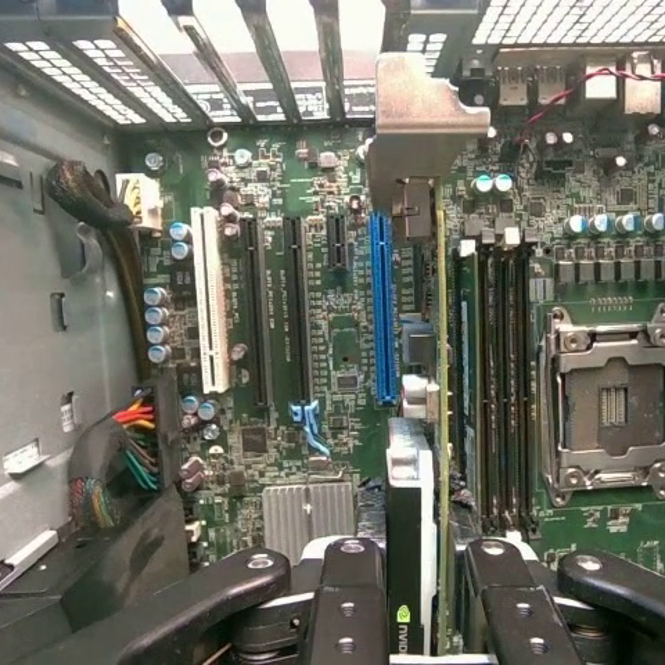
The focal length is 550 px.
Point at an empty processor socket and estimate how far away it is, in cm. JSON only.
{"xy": [610, 402], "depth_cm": 27.6}
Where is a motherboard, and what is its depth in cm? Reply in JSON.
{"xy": [320, 347], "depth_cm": 26.8}
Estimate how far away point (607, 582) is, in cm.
9.3
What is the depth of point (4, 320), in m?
0.17
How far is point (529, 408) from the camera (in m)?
0.27
